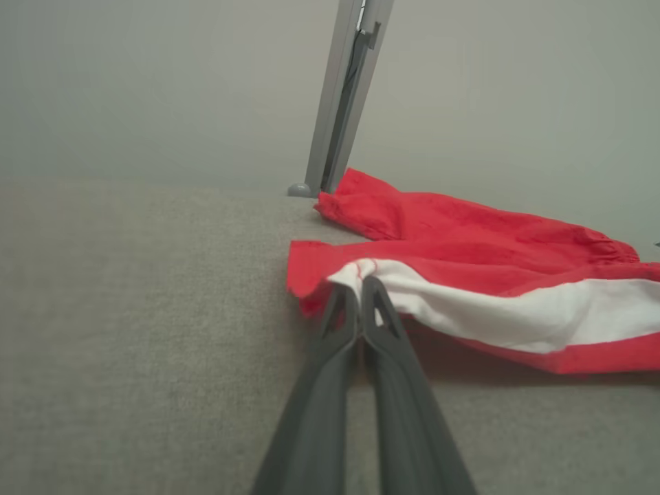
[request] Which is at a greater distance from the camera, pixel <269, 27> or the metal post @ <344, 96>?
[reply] metal post @ <344, 96>
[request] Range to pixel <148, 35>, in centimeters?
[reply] 45.7
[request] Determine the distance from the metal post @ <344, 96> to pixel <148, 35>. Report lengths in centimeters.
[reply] 27.7
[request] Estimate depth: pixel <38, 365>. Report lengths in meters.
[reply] 0.143
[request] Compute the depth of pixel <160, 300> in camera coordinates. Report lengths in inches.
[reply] 7.2
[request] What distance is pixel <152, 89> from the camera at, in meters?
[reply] 0.497
